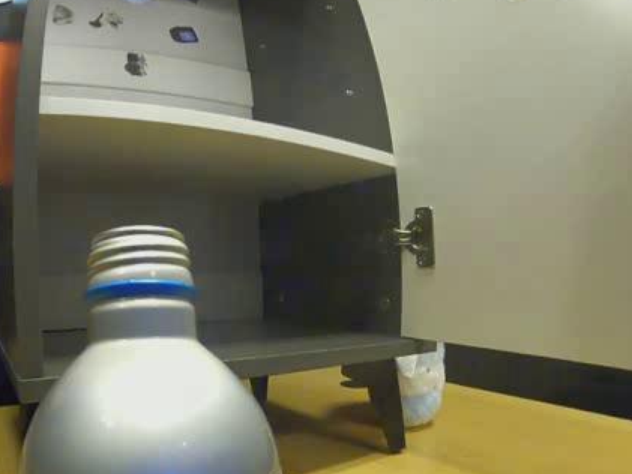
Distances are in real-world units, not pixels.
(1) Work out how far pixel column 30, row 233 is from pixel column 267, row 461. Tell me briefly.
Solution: Roughly 23.9 cm.
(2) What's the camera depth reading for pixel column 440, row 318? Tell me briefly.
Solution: Estimated at 42.6 cm.
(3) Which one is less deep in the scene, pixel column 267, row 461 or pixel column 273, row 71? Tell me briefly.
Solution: Looks like pixel column 267, row 461.
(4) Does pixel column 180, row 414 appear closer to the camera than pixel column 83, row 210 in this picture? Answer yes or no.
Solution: yes
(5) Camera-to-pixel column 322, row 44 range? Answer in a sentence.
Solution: Pixel column 322, row 44 sits about 60.3 cm away.
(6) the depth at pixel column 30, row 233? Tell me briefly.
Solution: 25.4 cm from the camera.
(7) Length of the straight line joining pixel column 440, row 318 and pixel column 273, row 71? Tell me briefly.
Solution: Around 48.0 cm, point to point.
